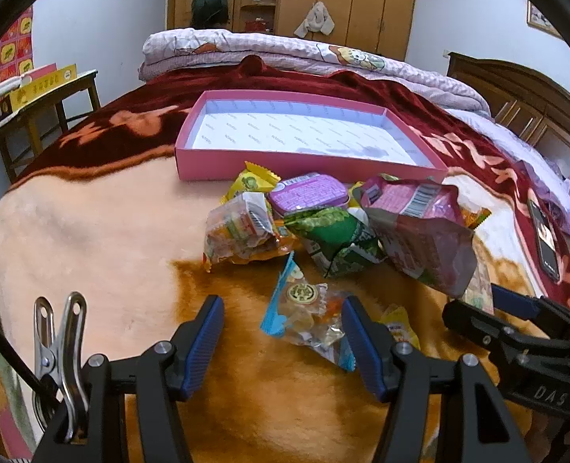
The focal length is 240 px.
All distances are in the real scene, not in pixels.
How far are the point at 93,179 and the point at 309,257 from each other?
23.7 centimetres

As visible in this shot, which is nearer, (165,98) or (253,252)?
(253,252)

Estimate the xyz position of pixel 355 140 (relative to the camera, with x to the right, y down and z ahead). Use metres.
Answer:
(0.092, -0.118, 0.288)

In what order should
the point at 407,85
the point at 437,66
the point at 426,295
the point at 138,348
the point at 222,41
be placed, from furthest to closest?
1. the point at 437,66
2. the point at 407,85
3. the point at 222,41
4. the point at 426,295
5. the point at 138,348

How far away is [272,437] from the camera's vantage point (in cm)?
8.2

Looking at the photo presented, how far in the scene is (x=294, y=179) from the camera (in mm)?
190

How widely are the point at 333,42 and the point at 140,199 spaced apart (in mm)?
2923

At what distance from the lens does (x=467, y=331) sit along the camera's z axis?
0.331 feet

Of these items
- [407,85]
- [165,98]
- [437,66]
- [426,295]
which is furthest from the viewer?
[437,66]

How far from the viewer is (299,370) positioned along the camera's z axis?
4.26 inches

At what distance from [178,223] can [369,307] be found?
145 millimetres

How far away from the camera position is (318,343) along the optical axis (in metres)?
0.109

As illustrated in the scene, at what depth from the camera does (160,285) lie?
0.131m

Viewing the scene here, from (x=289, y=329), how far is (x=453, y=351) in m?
0.118

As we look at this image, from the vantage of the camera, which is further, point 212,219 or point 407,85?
point 407,85

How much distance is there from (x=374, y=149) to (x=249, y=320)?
25.4 cm

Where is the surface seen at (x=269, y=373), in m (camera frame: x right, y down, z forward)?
(-0.007, 0.071, 0.105)

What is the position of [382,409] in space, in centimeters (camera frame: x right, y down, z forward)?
(5.2, 9.2, 9.3)

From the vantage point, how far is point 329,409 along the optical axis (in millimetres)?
94

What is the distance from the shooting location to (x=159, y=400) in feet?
0.154

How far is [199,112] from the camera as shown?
25.7cm

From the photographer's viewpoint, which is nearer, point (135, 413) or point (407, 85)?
point (135, 413)

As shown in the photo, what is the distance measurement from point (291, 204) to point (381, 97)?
589 millimetres
